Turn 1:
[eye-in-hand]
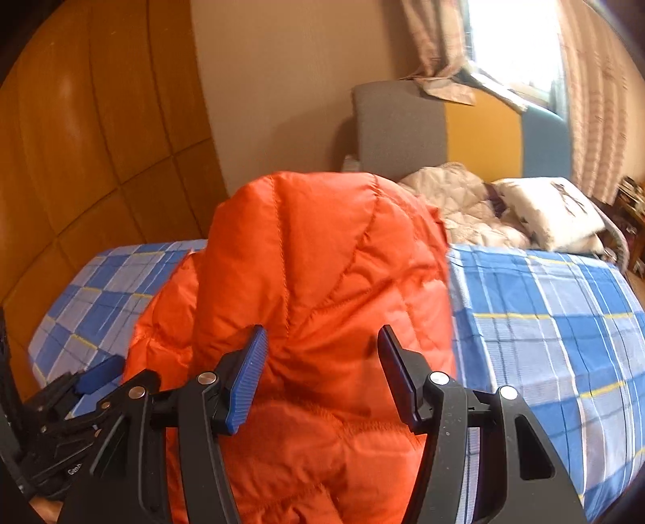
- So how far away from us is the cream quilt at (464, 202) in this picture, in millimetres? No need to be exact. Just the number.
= 760
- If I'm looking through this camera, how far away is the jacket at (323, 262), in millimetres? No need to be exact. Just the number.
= 115
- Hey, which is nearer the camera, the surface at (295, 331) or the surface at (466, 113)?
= surface at (295, 331)
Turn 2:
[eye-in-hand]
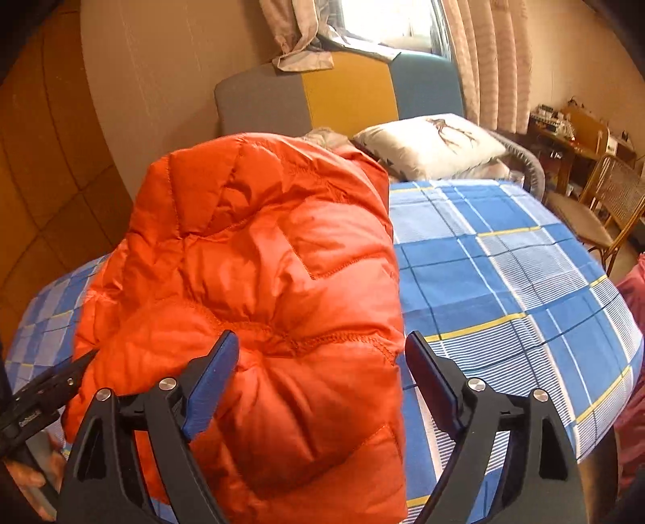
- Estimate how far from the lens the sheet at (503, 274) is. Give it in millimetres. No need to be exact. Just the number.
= 279
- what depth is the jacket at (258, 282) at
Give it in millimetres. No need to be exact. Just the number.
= 123
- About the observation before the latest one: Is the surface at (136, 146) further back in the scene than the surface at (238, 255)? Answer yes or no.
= yes
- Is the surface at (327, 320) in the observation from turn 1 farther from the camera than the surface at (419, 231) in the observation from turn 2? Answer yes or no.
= no
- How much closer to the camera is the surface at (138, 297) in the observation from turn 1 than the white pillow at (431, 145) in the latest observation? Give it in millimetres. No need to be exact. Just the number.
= 208
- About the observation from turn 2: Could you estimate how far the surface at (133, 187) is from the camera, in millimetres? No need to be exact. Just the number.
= 1251
